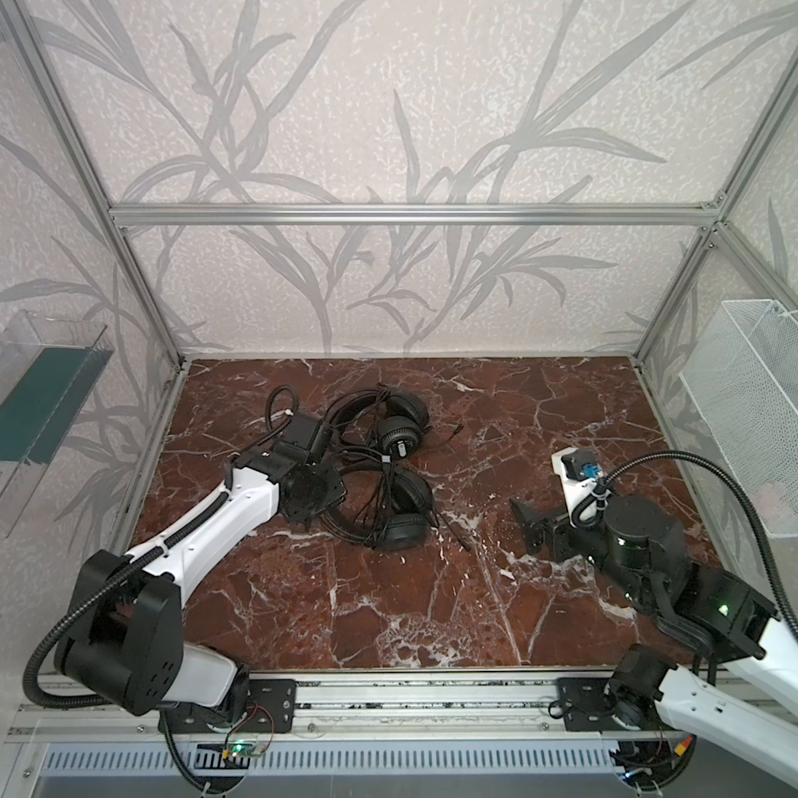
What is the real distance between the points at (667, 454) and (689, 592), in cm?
14.6
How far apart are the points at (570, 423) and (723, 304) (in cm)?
39.3
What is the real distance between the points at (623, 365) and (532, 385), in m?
0.25
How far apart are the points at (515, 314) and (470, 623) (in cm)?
71.0
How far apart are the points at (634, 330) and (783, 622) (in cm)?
87.8
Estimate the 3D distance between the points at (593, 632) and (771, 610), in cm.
39.3
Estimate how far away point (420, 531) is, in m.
0.87
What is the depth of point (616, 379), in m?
1.20
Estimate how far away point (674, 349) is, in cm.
116.3
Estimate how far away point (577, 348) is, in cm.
128.1
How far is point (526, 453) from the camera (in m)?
1.06
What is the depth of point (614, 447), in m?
1.07
